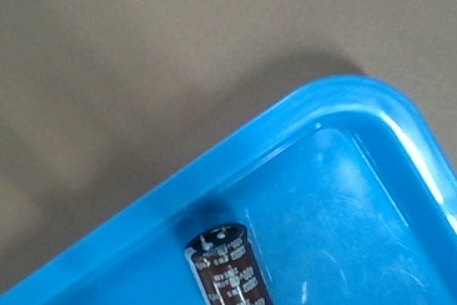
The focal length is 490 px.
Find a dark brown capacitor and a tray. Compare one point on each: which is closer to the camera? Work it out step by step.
Dark brown capacitor: pixel (220, 254), depth ≈ 20.4 cm
Tray: pixel (387, 275), depth ≈ 24.0 cm
Compare the depths: 20.4 < 24.0
Closer: dark brown capacitor
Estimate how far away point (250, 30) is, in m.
0.206
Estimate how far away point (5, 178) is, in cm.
22.7
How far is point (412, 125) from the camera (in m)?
0.186
